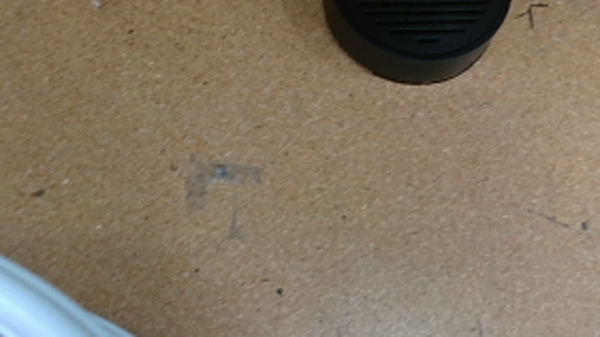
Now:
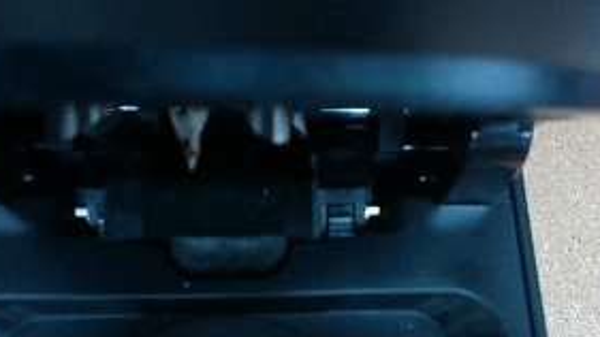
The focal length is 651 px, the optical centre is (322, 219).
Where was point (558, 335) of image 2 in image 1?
out of view
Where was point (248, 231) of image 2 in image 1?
out of view
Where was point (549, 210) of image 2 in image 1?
out of view
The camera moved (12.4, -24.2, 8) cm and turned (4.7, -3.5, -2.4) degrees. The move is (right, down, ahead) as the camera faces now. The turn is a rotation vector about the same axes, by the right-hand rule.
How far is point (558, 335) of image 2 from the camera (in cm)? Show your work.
Same point in image 1: out of view, so can't triangulate
Depth by eye ≈ 39.9 cm
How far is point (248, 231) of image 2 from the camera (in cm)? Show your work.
Same point in image 1: out of view, so can't triangulate
Depth by eye ≈ 9.5 cm
